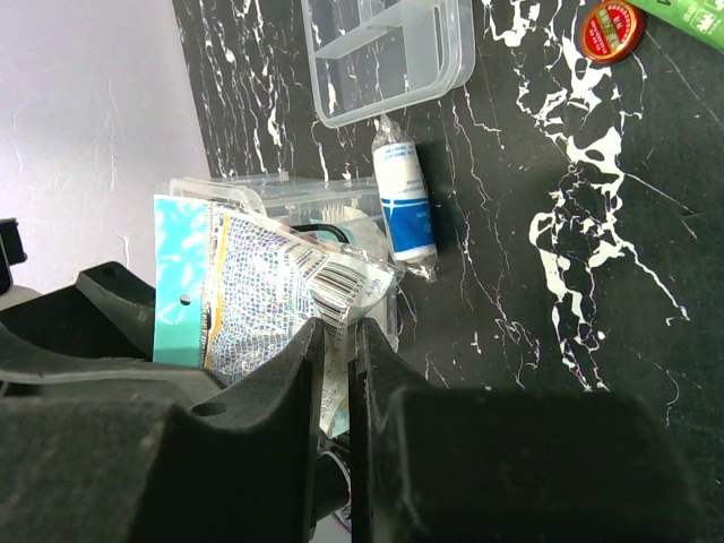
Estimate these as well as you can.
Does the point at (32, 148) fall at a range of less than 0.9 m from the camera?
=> yes
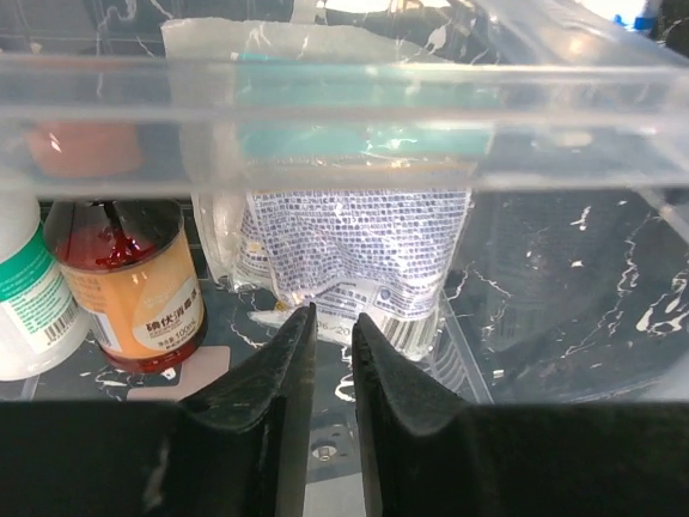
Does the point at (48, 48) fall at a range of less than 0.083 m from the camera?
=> no
